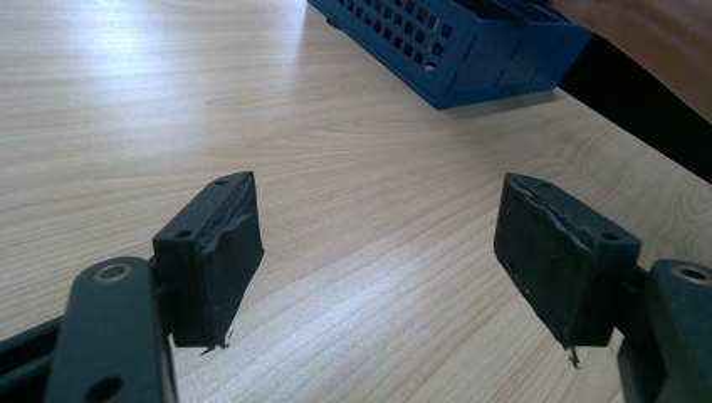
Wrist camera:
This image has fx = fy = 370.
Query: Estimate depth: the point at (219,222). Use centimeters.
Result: 7.9 centimeters
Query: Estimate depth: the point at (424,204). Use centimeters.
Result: 25.8 centimeters
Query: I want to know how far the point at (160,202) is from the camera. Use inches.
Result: 7.8 inches
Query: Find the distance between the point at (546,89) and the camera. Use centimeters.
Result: 48.6 centimeters
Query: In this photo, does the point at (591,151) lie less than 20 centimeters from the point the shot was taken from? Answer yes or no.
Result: No
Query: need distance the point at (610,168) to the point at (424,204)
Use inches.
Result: 10.0 inches
